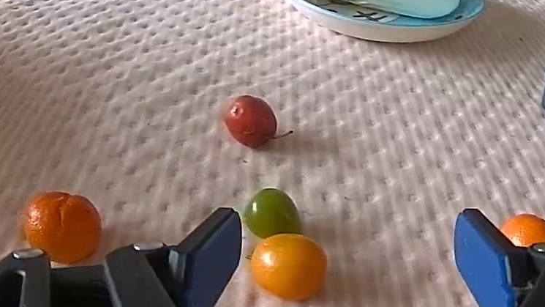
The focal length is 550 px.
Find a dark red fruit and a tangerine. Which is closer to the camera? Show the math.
Dark red fruit: at (251, 119), depth ≈ 33.0 cm
Tangerine: at (63, 227), depth ≈ 22.8 cm
Comparison: 22.8 < 33.0
Closer: tangerine
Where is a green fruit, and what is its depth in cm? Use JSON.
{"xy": [271, 211], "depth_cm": 26.6}
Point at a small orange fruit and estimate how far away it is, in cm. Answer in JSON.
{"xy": [289, 267], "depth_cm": 23.6}
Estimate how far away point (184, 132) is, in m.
0.346
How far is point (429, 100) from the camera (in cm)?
41.3
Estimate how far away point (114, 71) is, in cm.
39.6
